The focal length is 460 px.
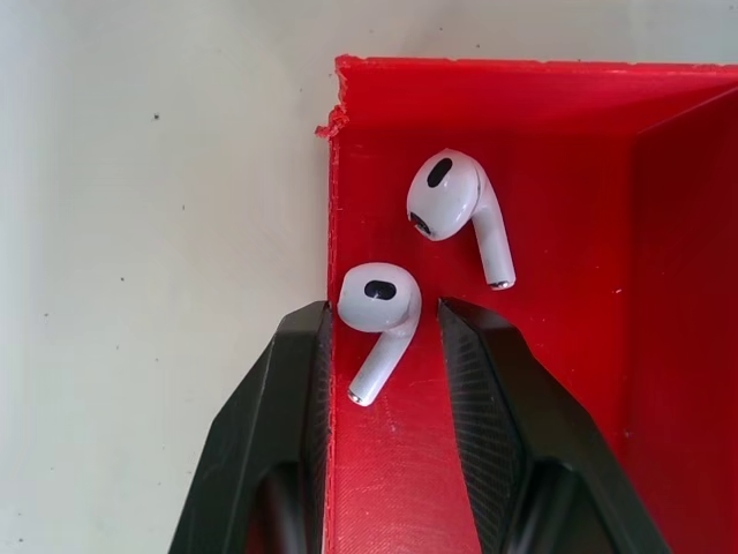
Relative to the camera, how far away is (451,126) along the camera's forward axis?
0.340 feet

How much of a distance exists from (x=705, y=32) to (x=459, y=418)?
11.9 centimetres

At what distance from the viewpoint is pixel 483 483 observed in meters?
0.072

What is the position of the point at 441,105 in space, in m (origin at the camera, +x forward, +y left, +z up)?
(0.090, -0.016, 0.033)

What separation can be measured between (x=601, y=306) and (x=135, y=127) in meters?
0.130

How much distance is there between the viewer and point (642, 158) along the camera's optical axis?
0.107 metres

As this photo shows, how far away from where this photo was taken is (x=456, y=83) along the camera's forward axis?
8.0 centimetres

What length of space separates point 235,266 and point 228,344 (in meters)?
0.022

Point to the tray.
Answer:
(554,231)

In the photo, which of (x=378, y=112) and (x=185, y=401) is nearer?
(x=378, y=112)

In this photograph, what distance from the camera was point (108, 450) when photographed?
12.7 centimetres

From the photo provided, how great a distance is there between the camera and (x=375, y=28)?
116 millimetres

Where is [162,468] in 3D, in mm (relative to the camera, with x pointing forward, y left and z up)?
(127, 56, -55)

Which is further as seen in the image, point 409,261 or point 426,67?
point 409,261

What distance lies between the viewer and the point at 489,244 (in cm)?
10.4

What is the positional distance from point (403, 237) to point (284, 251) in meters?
0.032

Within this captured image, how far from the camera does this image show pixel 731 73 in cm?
7.9
